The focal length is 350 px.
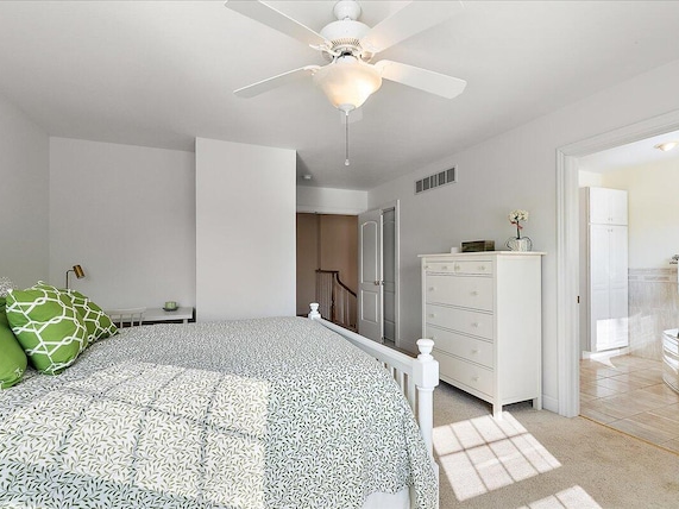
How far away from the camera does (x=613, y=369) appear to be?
4.03 metres

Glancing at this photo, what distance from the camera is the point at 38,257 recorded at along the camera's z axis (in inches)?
136

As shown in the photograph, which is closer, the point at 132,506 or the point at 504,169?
the point at 132,506

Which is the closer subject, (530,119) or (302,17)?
(302,17)

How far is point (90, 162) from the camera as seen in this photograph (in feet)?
12.6

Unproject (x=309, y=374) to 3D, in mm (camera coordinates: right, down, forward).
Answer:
(-125, 506, 1467)

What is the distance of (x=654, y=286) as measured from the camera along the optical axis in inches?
171

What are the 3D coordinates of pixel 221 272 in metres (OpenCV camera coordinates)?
(-1.23, 0.19, 3.64)

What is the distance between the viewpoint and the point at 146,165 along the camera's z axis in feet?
13.2

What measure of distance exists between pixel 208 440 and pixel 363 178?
4.47 metres

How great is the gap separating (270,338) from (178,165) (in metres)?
2.99

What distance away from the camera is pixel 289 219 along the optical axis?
12.8 feet

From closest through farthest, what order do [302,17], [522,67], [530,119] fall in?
1. [302,17]
2. [522,67]
3. [530,119]

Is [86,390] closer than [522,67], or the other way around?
[86,390]

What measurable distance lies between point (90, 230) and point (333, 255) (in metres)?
4.61

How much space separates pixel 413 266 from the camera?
4.89 metres

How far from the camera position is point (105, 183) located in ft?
12.8

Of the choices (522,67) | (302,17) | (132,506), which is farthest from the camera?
(522,67)

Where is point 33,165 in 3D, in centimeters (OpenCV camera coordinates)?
(-290, -84, 334)

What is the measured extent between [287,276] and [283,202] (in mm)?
827

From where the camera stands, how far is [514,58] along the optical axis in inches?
83.5

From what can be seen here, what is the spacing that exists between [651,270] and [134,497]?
5741 mm

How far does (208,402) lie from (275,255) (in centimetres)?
259
